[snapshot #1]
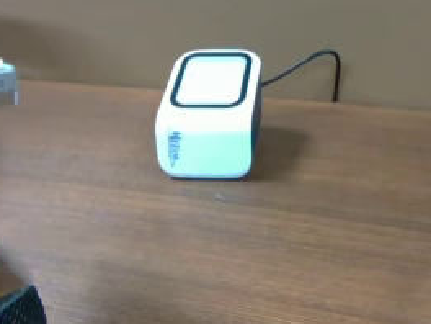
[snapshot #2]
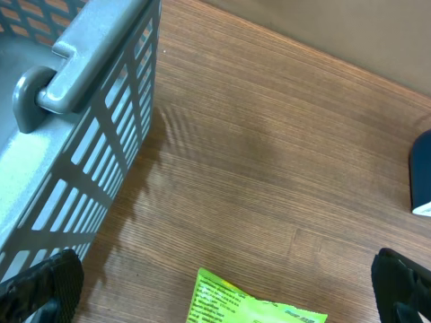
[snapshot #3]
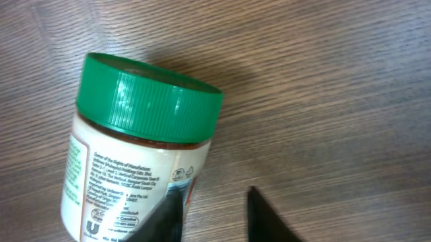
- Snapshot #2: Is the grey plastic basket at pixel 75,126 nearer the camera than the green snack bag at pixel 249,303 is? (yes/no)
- yes
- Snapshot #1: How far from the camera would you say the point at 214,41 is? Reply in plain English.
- The photo places the point at 214,41 at a depth of 66.1 cm.
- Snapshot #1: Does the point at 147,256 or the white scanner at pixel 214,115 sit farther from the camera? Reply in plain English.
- Between the point at 147,256 and the white scanner at pixel 214,115, the object deeper in the scene is the white scanner at pixel 214,115.
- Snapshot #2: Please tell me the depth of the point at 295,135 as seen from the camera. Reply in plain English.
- The camera sees the point at 295,135 at a depth of 41.2 cm.
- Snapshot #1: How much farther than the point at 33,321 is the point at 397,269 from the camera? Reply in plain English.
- Depth-wise, the point at 397,269 exceeds the point at 33,321 by 26.8 cm.
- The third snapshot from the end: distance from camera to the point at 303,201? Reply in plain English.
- From the lens, the point at 303,201 is about 45.6 cm away.
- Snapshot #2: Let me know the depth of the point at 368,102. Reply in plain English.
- The depth of the point at 368,102 is 44.4 cm.
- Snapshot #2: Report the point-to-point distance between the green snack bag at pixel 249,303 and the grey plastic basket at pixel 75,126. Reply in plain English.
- The green snack bag at pixel 249,303 and the grey plastic basket at pixel 75,126 are 26.4 cm apart.
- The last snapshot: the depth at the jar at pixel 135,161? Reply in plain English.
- From the look of it, the jar at pixel 135,161 is 8.5 cm from the camera.
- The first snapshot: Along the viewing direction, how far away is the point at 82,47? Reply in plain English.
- Along the camera's viewing axis, the point at 82,47 is 74.4 cm out.
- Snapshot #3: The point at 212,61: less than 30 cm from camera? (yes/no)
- yes
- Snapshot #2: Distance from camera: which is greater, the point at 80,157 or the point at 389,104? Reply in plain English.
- From the camera's viewpoint, the farther of the point at 80,157 and the point at 389,104 is the point at 389,104.
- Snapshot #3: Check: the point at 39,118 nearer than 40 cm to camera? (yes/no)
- yes
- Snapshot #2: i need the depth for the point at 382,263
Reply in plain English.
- Seen from the camera, the point at 382,263 lies at a depth of 8.7 cm.
